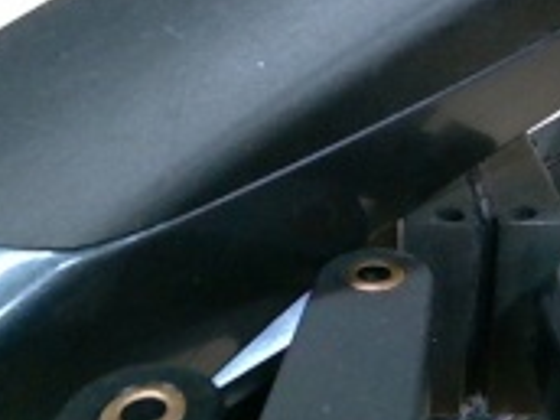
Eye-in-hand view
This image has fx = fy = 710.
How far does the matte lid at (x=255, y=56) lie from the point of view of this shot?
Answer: 5.7 centimetres from the camera.
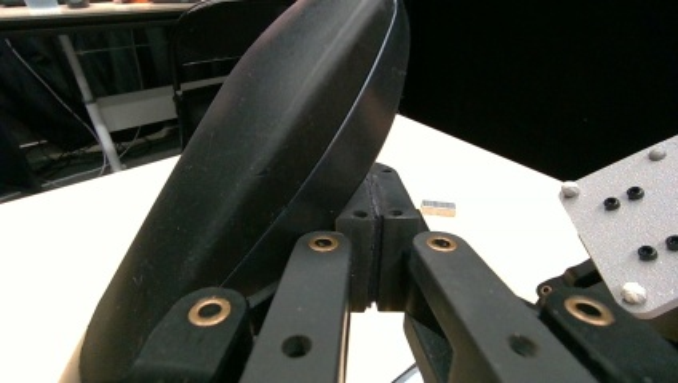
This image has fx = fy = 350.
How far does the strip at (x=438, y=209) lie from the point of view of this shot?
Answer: 36.3 centimetres from the camera.
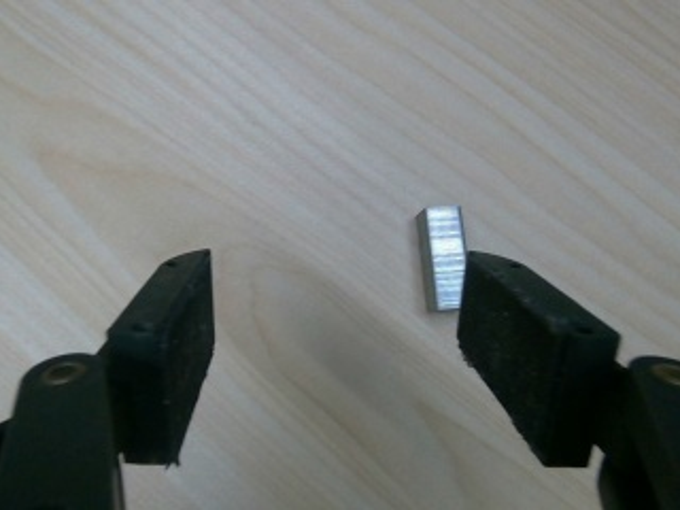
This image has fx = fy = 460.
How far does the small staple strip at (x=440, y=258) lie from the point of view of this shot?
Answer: 15.5 centimetres from the camera.
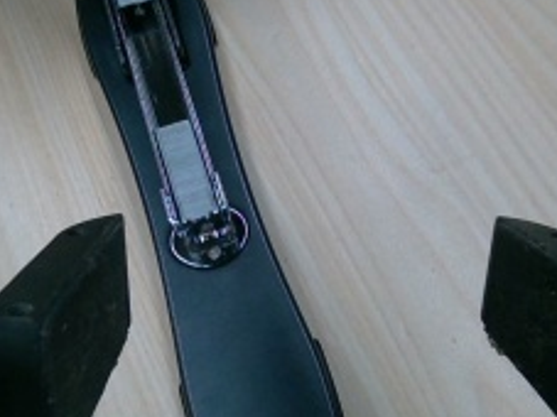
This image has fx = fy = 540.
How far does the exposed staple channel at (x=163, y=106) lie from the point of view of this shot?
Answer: 18.0 centimetres from the camera.
